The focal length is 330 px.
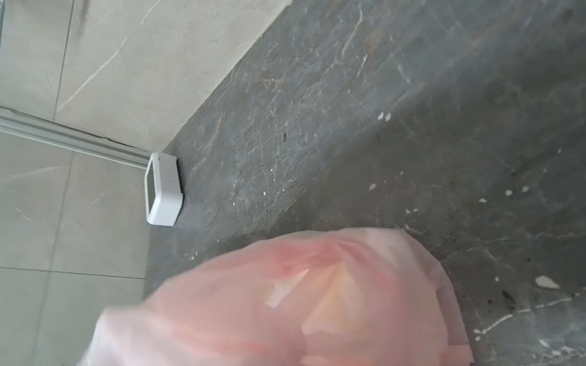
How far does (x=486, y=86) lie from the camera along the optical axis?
213 mm

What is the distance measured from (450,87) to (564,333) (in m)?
0.15

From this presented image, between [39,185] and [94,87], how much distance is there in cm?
26.0

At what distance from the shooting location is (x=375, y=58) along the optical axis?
29.3 cm

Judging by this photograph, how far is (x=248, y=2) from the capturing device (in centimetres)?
46.5

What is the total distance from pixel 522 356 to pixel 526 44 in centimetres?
16.0

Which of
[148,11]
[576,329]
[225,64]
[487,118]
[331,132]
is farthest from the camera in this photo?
[225,64]

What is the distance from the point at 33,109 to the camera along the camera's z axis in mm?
680

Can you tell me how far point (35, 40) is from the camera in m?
0.52

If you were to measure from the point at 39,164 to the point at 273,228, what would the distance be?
64.7cm

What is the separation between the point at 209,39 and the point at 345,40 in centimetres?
27.6

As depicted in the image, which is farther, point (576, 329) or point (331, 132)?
point (331, 132)

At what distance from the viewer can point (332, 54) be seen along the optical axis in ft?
1.12

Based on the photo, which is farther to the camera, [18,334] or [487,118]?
[18,334]

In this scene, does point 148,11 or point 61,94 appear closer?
point 148,11

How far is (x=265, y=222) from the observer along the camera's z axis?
373mm

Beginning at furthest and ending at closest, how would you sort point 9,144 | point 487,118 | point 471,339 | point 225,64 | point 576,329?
point 9,144, point 225,64, point 487,118, point 471,339, point 576,329

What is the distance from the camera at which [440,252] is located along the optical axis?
21.0 centimetres

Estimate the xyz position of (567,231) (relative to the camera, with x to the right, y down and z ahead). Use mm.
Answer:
(132, 23, 165)

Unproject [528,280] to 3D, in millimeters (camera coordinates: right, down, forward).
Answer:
(120, 47, 172)

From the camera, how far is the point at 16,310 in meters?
0.61

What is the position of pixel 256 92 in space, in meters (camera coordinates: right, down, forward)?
(-0.052, -0.113, 0.455)

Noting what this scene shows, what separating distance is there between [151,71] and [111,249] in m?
0.41
